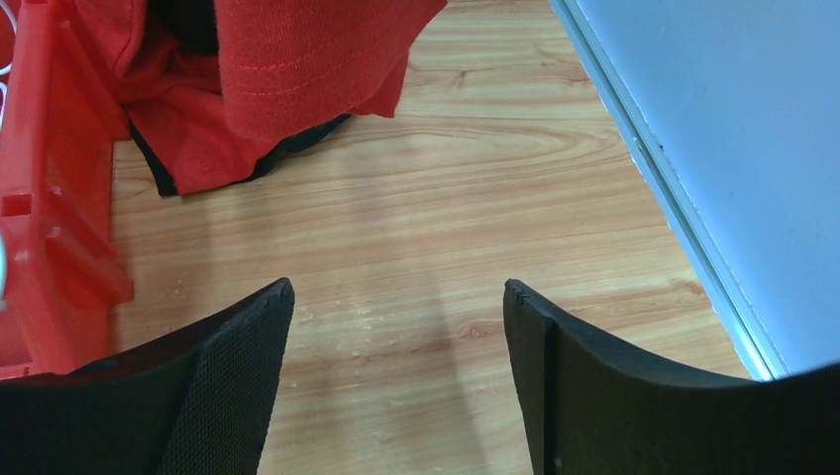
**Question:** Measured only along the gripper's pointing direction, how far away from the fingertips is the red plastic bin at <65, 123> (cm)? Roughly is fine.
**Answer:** 5 cm

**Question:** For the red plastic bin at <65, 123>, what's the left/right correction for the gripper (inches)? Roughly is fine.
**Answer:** left: 5 in

